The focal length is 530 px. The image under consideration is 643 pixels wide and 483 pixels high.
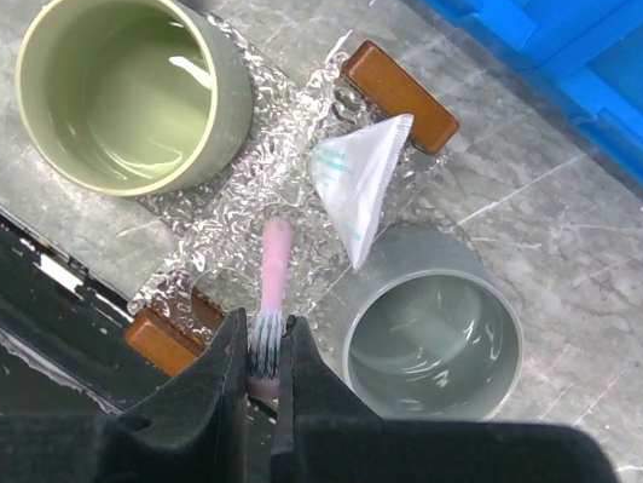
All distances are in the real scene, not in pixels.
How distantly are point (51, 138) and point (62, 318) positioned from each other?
15.1 cm

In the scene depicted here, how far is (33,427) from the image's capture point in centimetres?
3.2

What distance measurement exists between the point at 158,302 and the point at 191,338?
0.026 meters

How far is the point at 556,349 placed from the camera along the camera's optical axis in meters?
0.358

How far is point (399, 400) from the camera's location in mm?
295

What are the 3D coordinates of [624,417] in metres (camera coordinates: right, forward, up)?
(0.210, 0.371, -0.122)

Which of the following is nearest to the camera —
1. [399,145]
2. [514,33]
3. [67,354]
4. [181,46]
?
[399,145]

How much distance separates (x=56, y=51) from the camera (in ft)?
0.788

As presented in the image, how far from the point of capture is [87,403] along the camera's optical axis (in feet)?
1.146

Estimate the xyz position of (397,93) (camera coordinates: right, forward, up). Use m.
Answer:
(0.034, 0.243, 0.067)

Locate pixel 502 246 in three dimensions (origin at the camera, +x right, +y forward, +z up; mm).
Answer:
(114, 341, -3)

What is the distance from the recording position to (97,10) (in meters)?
0.237

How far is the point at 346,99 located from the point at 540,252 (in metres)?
0.161

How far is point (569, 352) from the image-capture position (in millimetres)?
359

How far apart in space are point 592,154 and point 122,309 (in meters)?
0.314

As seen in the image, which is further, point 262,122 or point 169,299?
point 262,122

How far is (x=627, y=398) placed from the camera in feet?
1.208

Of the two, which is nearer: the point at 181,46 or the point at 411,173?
the point at 411,173

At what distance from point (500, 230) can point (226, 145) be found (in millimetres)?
182

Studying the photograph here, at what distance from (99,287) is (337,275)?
0.169 m

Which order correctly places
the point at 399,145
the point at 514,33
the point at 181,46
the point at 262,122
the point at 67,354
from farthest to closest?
the point at 67,354 > the point at 262,122 > the point at 181,46 > the point at 514,33 > the point at 399,145

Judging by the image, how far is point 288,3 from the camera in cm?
30.6

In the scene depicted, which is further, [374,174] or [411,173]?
[411,173]
